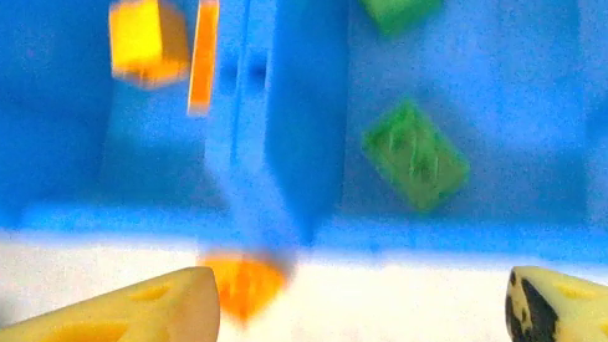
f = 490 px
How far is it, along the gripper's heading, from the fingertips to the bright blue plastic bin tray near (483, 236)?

0.086m

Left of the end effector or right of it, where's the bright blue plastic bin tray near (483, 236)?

right

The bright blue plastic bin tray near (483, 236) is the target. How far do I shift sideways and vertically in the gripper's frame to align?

right 0.050m / down 0.061m

